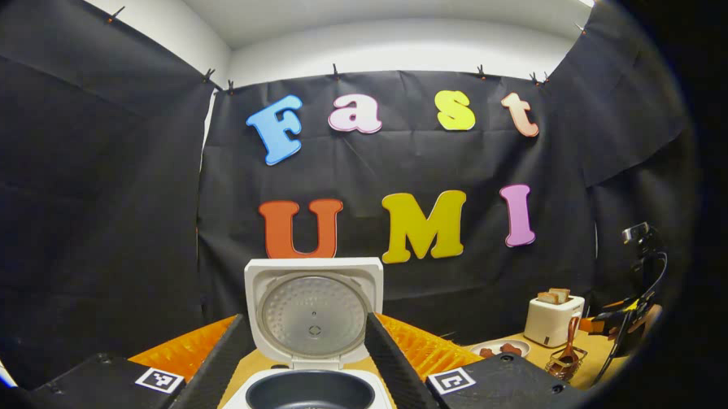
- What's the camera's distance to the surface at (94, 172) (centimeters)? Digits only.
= 45
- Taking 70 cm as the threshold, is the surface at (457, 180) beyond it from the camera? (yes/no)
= Yes
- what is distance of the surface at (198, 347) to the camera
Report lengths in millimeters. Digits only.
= 88
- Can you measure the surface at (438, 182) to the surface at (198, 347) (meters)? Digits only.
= 0.98
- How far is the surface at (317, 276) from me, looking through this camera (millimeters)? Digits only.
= 406
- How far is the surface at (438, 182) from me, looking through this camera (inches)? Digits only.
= 39
